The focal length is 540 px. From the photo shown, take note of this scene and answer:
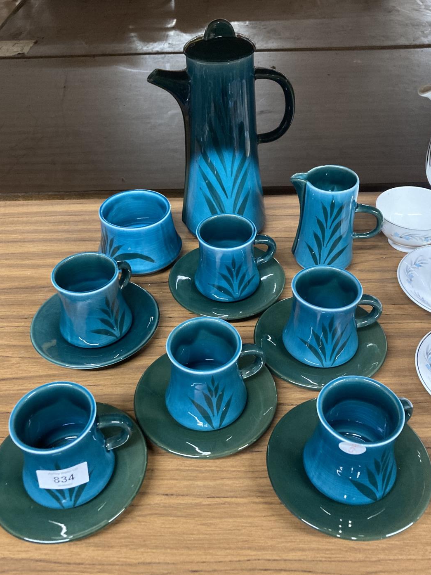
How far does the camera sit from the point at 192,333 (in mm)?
588

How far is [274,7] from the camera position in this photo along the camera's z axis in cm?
230

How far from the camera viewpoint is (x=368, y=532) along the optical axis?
48 cm

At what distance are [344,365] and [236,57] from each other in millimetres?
401

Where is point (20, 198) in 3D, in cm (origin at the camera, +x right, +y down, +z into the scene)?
(-35, -16, 96)

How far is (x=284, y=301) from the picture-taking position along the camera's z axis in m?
0.71

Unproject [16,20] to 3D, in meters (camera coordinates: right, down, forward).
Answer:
(-0.84, -1.12, 2.26)

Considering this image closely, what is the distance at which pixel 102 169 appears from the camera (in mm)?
1592

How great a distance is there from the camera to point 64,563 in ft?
1.60

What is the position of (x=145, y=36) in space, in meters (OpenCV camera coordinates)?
(-0.27, -0.98, 2.10)

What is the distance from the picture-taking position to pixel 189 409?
555mm

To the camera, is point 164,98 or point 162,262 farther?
point 164,98

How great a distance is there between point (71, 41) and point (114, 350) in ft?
6.18

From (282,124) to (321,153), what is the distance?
2.87ft

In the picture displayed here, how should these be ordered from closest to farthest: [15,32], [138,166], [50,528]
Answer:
[50,528] < [138,166] < [15,32]

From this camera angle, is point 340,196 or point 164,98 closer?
point 340,196

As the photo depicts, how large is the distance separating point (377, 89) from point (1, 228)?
1.40 meters

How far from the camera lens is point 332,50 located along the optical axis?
79.9 inches

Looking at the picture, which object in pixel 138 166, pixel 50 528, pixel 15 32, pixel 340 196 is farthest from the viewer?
pixel 15 32

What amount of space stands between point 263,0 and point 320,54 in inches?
23.0

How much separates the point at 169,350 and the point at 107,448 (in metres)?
0.11

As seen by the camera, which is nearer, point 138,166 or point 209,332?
point 209,332

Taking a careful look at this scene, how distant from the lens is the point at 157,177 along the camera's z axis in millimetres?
1532
